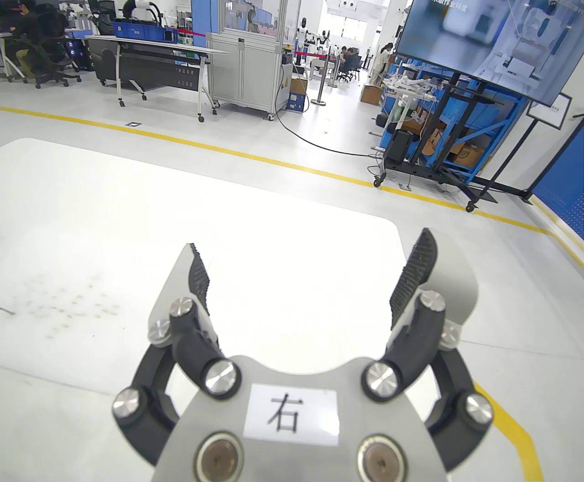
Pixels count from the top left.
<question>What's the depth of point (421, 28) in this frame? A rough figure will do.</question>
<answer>1.5 meters</answer>
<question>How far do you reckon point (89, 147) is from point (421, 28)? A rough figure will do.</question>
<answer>2.8 meters</answer>
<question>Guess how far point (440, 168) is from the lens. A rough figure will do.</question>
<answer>2.2 meters</answer>
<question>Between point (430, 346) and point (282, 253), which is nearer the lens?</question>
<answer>point (430, 346)</answer>
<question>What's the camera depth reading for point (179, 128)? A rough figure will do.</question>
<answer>2.3 meters</answer>
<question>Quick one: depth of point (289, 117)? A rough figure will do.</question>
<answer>3.2 meters</answer>
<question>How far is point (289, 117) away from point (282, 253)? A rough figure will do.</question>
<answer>3.3 meters</answer>
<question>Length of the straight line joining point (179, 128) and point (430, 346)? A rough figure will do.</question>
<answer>2.8 meters</answer>
